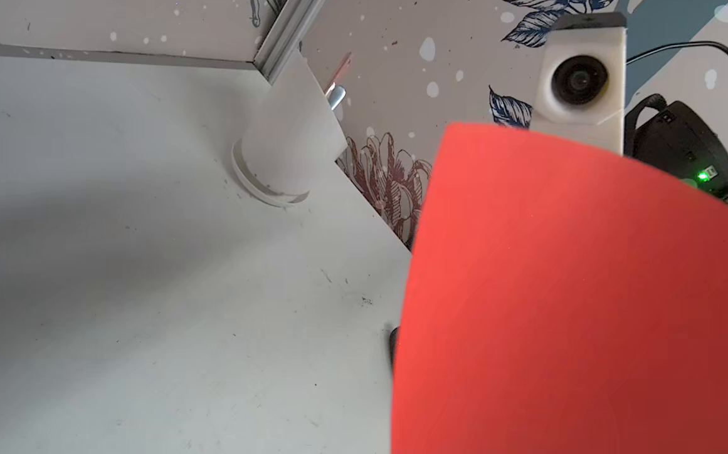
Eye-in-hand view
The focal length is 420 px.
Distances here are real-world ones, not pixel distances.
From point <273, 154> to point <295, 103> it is 7.4 cm.
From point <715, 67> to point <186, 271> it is 72.1 cm.
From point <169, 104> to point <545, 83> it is 54.1 cm.
